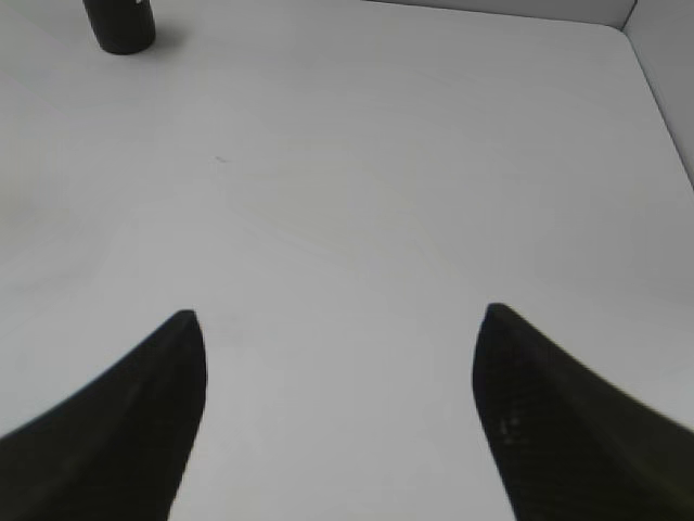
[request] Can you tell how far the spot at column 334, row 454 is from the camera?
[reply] The depth is 0.308 m.
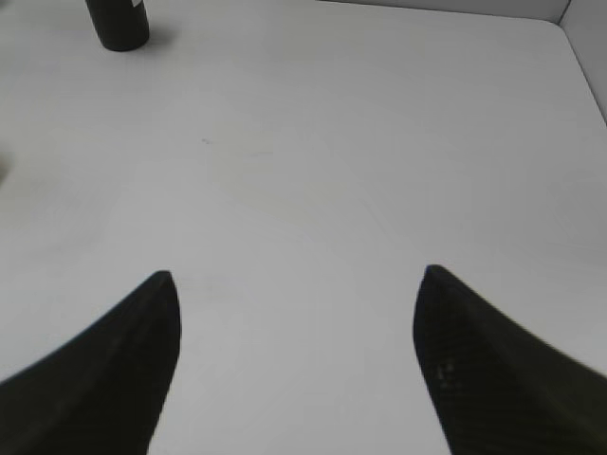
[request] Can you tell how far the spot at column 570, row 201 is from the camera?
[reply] The depth is 0.415 m.
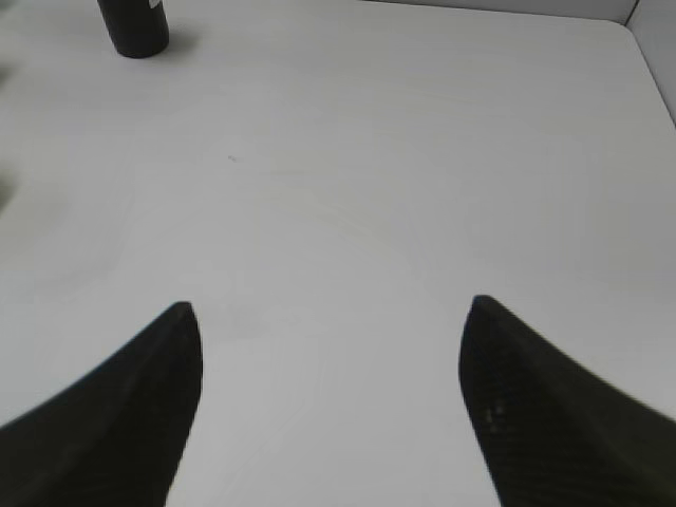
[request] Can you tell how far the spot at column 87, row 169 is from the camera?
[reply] The depth is 0.439 m.
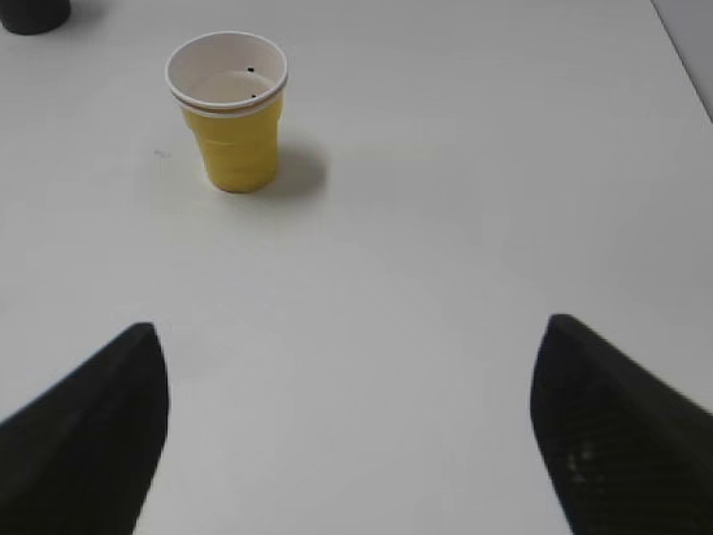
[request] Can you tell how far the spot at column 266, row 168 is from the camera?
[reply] The depth is 0.411 m.
